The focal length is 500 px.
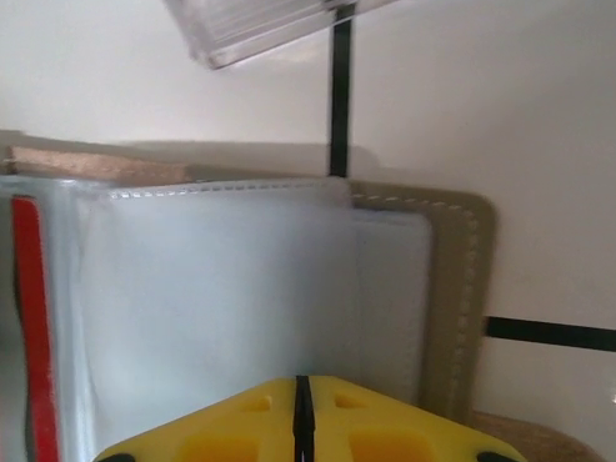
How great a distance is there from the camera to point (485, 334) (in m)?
0.09

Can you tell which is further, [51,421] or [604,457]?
[51,421]

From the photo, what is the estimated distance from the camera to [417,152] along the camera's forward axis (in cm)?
8.7

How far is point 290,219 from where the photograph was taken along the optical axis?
9.2cm

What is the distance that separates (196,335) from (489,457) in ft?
0.20

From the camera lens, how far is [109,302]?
0.347 ft

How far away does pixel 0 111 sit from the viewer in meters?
0.11

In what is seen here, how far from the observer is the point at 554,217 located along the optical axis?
3.28 inches

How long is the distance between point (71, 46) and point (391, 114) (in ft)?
0.23

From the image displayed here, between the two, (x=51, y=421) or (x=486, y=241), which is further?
(x=51, y=421)

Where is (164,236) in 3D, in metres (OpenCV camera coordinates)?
(-0.029, 0.001, 0.099)

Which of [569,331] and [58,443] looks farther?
[58,443]

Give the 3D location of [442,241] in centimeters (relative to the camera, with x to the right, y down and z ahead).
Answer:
(2.4, 0.2, 8.9)

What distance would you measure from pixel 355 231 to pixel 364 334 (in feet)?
0.06

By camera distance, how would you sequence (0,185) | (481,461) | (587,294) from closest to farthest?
1. (481,461)
2. (587,294)
3. (0,185)

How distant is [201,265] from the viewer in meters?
0.10

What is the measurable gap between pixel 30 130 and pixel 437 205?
0.295ft

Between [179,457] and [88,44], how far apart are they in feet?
0.27

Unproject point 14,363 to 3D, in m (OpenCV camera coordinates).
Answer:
(-0.069, 0.031, 0.114)

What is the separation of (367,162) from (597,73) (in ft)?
0.13

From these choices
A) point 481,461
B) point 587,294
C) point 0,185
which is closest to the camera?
point 481,461

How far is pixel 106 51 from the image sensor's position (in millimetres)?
100

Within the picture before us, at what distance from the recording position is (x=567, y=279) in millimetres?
85
